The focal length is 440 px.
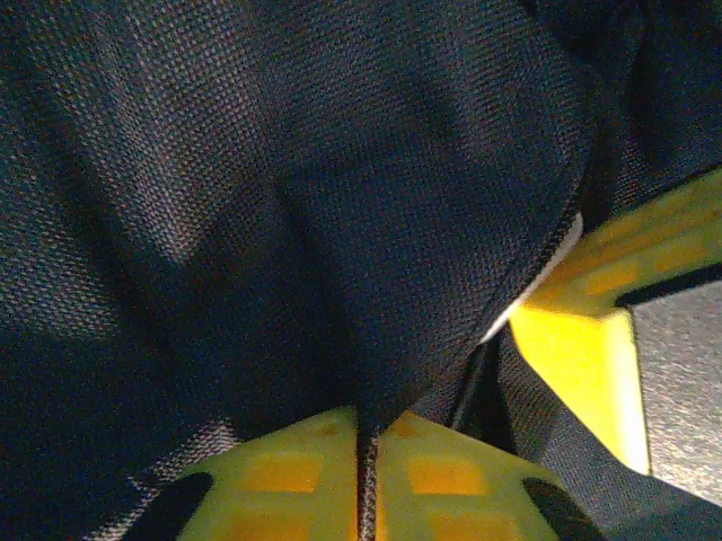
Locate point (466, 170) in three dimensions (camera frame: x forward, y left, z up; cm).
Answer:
(8.9, -2.1, 2.0)

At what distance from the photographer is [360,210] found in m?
0.085

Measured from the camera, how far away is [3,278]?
0.255 feet

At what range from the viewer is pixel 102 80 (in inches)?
3.06

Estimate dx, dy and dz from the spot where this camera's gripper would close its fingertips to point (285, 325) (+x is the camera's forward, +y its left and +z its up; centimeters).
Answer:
(0.0, 1.7, 2.2)

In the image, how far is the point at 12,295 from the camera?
79 mm

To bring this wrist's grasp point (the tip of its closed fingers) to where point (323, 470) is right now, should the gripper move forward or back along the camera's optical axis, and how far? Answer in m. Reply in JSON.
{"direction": "back", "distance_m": 0.028}

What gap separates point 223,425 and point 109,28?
0.251ft

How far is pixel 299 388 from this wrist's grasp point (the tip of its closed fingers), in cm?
1.7

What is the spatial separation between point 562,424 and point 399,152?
92 millimetres

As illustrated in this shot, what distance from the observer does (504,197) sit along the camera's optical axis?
0.087m

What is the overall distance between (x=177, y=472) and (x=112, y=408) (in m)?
0.018

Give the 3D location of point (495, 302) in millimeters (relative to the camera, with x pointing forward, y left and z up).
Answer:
(82, -25, -6)

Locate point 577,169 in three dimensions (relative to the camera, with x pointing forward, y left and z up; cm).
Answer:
(8.6, -4.3, 2.0)

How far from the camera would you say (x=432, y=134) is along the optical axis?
0.092 meters

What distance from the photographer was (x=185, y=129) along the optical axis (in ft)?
0.272

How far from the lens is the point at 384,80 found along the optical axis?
0.293ft

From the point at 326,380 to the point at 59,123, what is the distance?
2.78 inches

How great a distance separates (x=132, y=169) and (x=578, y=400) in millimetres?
99

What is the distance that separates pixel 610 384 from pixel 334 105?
0.074 meters

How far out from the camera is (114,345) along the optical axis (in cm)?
8.6

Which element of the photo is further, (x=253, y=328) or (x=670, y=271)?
(x=253, y=328)

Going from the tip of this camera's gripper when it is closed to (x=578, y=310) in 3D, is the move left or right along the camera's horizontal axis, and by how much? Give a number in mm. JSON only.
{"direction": "right", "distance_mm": 38}
